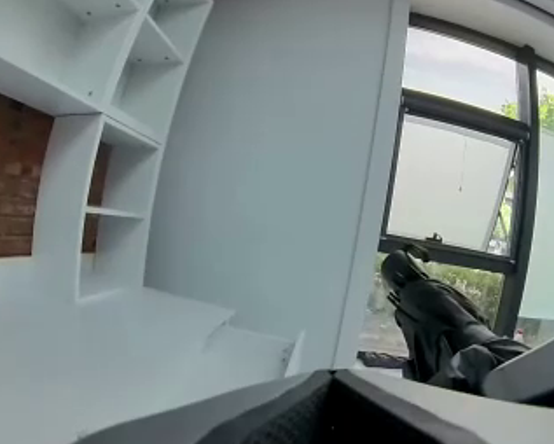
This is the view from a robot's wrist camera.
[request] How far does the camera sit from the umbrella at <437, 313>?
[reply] The depth is 182 mm.
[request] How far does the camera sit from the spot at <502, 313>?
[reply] The depth is 1196 mm.
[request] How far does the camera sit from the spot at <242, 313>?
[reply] The depth is 1180 mm.
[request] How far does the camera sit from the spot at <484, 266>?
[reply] The depth is 1221 mm.
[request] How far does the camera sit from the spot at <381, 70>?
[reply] The depth is 1149 mm.
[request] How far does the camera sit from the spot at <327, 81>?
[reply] The depth is 1190 mm.
